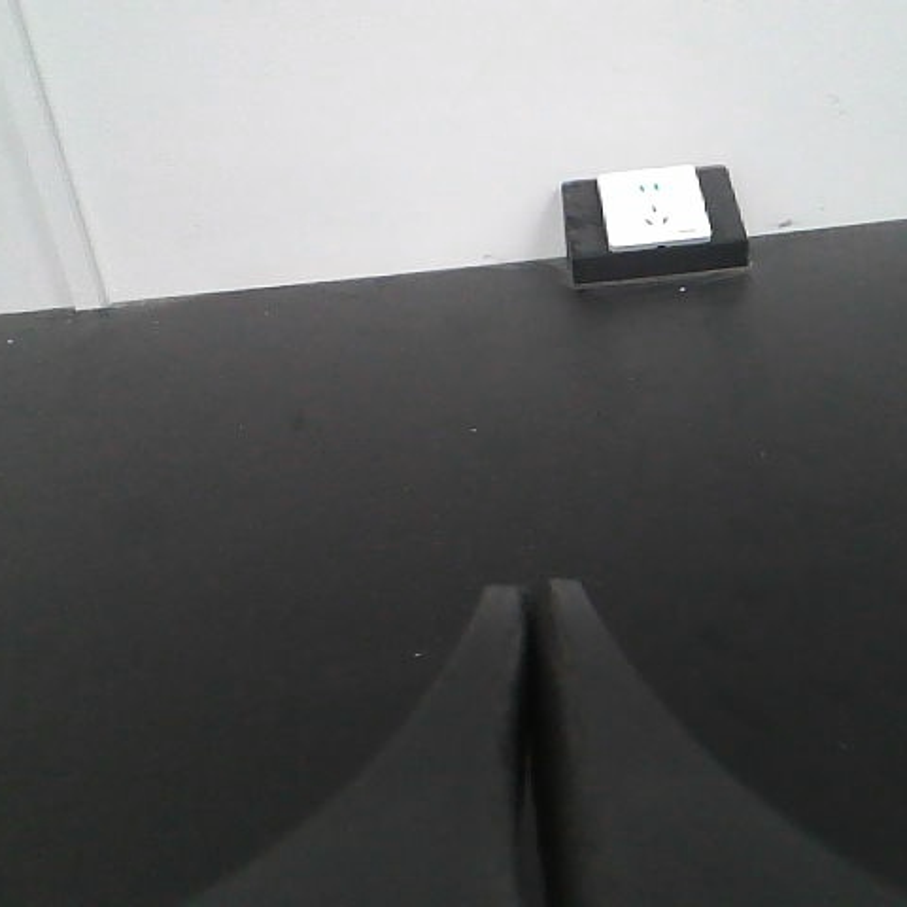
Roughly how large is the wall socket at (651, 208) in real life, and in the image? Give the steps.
True span ~ 8.8 cm
Opposite edges: (602, 214), (704, 202)
Span in the image = sqrt((704 - 602)**2 + (214 - 202)**2) = 103 px
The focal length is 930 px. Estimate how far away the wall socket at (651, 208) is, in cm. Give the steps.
Distance = focal length * true span / span in the image = 930 * 8.8 / 103 = 79.5 cm
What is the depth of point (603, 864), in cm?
6.2
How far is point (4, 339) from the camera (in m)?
0.785
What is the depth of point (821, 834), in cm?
28.3
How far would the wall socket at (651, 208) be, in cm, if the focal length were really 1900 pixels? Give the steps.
Distance = focal length * true span / span in the image = 1900 * 8.8 / 103 = 162.3 cm
